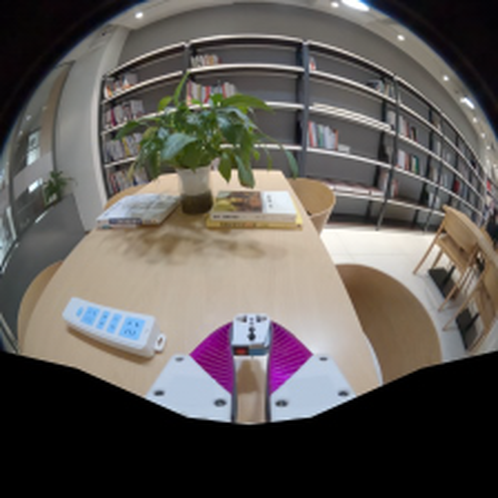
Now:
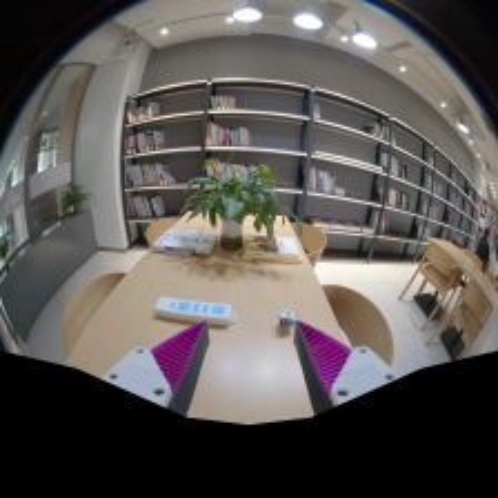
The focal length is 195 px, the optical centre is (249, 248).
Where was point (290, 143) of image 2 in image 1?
[283, 97]
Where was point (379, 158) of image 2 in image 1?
[385, 117]
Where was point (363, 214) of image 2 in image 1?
[371, 175]
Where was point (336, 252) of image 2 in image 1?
[342, 217]
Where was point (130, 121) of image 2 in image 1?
[106, 96]
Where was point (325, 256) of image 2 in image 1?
[331, 221]
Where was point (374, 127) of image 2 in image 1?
[378, 84]
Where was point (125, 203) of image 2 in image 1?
[106, 180]
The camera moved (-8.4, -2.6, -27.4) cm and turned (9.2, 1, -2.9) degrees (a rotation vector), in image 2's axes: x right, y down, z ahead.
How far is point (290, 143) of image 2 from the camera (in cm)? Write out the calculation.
In image 1: (283, 97)
Lens distortion: too large to triangulate
Depth by eye ≈ 199.2 cm
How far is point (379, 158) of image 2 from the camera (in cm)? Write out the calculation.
In image 1: (385, 117)
Lens distortion: too large to triangulate
Depth by eye ≈ 191.5 cm
